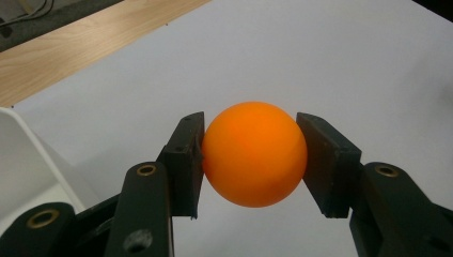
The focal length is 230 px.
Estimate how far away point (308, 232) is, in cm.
22.0
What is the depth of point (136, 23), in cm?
34.9
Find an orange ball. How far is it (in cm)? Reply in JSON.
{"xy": [253, 147], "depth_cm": 8.3}
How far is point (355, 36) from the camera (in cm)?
36.2
